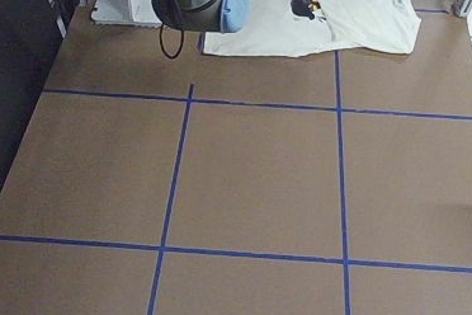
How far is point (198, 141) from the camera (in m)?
1.182
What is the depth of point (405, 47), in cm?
136.1
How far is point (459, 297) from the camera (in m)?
0.964
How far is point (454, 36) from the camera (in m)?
1.396
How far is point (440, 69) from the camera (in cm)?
132.3
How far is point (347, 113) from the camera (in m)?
1.232
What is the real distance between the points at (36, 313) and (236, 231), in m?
0.436
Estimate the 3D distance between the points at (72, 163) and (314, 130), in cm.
60.4
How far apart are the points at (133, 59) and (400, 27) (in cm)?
79.4
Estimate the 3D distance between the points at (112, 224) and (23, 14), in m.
0.595
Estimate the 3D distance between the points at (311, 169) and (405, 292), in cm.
33.6
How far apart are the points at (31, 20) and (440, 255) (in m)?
1.173
